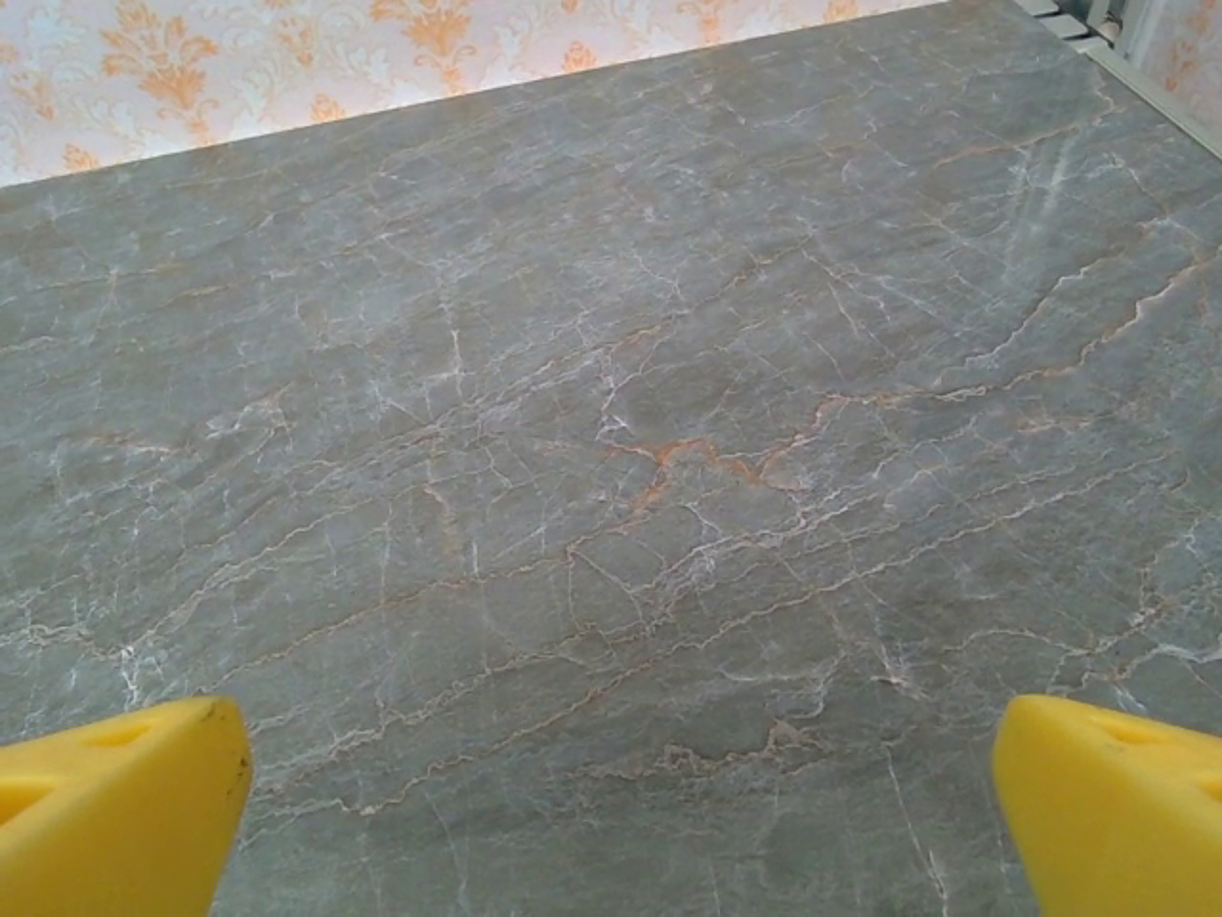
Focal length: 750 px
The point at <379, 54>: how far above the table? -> It's 0.016 meters up.
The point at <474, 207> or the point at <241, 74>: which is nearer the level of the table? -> The point at <474, 207> is lower.
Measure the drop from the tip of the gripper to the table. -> The tips are 0.069 meters up.
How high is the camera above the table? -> The camera is at 0.163 meters.
